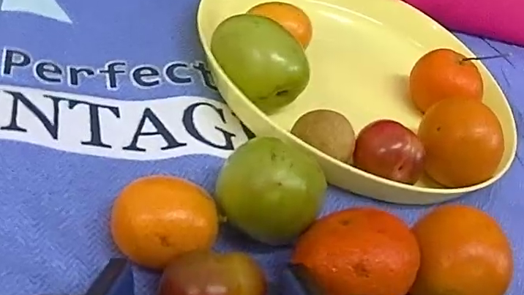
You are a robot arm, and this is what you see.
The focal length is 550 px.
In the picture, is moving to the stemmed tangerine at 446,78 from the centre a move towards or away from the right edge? towards
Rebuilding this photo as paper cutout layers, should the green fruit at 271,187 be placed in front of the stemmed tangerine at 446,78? yes
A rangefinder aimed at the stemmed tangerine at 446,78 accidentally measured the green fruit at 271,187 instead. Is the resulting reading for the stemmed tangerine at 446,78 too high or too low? too low
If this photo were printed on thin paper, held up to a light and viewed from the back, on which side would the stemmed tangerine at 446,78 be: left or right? left
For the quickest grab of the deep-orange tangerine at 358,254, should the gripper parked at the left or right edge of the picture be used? right
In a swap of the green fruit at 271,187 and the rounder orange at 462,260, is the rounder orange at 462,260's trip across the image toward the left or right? left
